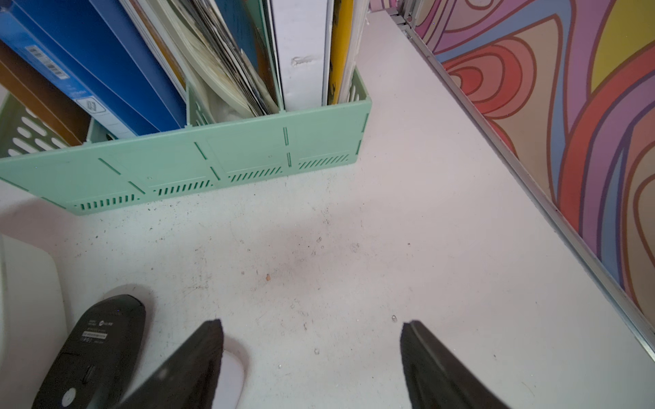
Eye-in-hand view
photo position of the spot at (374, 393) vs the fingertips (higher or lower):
Lower.
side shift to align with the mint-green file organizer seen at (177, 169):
Left by 0.142 metres.
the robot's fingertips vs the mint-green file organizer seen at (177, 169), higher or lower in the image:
Lower.
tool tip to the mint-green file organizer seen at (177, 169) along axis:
0.158 metres.
